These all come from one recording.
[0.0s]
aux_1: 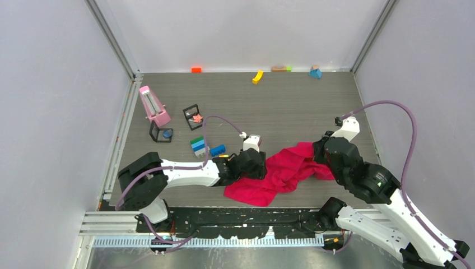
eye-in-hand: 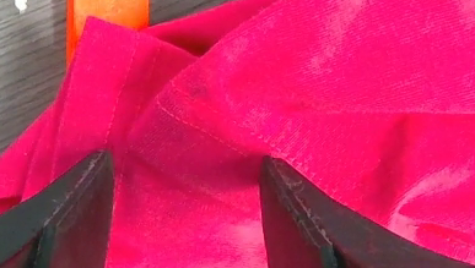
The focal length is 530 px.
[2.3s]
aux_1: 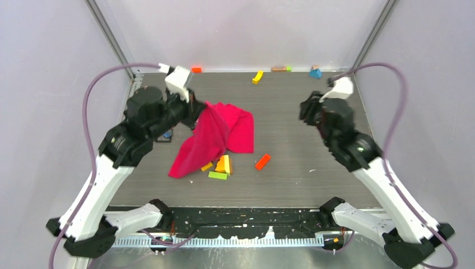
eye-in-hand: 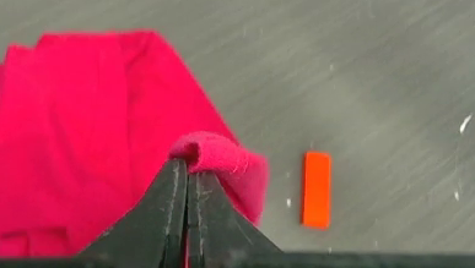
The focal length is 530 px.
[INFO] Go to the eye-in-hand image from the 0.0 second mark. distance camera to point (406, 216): 16.7 cm
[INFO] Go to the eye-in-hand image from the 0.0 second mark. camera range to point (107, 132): 14.4 cm
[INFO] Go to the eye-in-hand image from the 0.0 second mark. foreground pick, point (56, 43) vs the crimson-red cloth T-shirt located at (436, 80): the crimson-red cloth T-shirt located at (436, 80)
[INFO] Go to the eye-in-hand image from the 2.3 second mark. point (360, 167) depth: 58.9 cm
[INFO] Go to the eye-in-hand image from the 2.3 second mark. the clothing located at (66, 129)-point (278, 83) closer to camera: the clothing located at (66, 129)
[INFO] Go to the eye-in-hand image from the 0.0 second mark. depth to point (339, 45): 13.0 cm
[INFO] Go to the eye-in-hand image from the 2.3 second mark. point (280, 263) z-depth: 3.5 cm
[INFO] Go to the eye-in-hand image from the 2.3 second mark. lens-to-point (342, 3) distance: 66.5 cm
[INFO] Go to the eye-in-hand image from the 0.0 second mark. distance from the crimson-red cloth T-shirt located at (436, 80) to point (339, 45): 2.7 cm
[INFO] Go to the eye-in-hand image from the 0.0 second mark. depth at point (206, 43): 16.0 cm
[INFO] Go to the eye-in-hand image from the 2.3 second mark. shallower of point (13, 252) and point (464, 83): point (13, 252)
